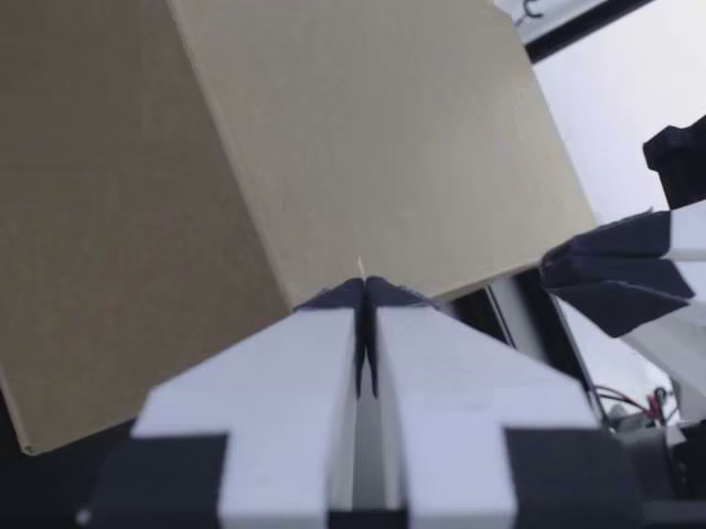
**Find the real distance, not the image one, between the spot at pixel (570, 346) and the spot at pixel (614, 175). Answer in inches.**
Approximately 8.0 inches.

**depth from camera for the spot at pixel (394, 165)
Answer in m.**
About 0.260 metres.

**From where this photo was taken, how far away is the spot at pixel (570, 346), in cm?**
About 71.6 centimetres.

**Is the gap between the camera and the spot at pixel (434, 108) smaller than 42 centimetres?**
yes

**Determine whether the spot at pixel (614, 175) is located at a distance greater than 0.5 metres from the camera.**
yes

